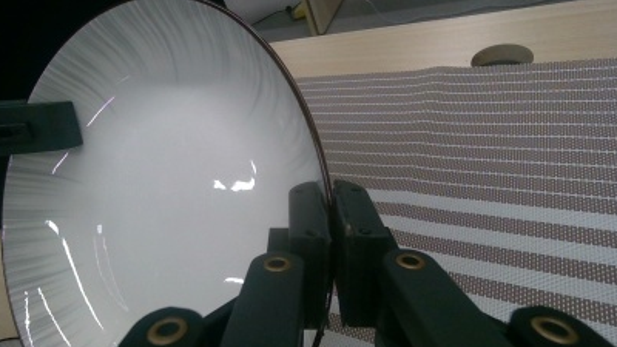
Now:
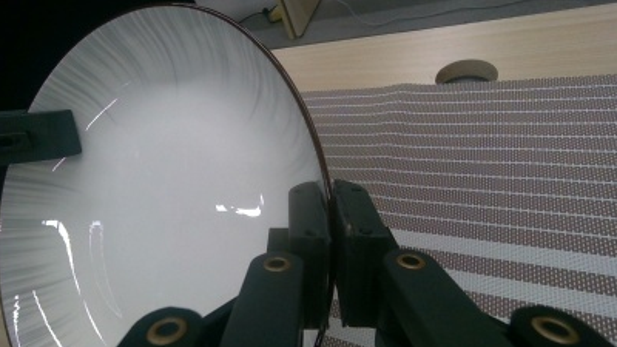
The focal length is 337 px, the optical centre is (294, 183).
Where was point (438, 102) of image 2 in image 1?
[474, 83]
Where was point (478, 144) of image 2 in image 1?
[514, 120]
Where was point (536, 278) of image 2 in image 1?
[571, 237]
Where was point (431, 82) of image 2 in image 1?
[466, 65]
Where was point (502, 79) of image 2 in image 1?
[538, 62]
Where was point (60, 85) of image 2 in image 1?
moved
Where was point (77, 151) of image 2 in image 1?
moved
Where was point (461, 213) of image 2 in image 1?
[498, 181]
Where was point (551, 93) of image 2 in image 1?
[588, 73]
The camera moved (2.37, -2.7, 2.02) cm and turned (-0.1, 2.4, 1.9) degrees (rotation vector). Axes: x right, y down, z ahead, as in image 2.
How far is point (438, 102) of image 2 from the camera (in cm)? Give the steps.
In image 1: (474, 83)
Lens distortion: small
With the camera's turn undone = (474, 83) rotated by (0.1, -2.4, -1.9) degrees = (453, 79)
Disparity in y = 79 − 102 = -23 px
Pixels from centre = 79 − 183 = -104 px
Depth = (focal length × move down − pixels from centre × move ahead) ÷ disparity = (337 × (-2.7) − (-104) × 2.02) ÷ (-23) = (-909.9 − (-210.08)) ÷ (-23) = -699.82 ÷ (-23) = 30.4 cm
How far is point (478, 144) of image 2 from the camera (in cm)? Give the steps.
In image 1: (514, 120)
Lens distortion: small
With the camera's turn undone = (514, 120) rotated by (0.1, -2.4, -1.9) degrees = (492, 114)
Disparity in y = 114 − 144 = -30 px
Pixels from centre = 114 − 183 = -69 px
Depth = (focal length × move down − pixels from centre × move ahead) ÷ disparity = (337 × (-2.7) − (-69) × 2.02) ÷ (-30) = (-909.9 − (-139.38)) ÷ (-30) = -770.52 ÷ (-30) = 25.7 cm
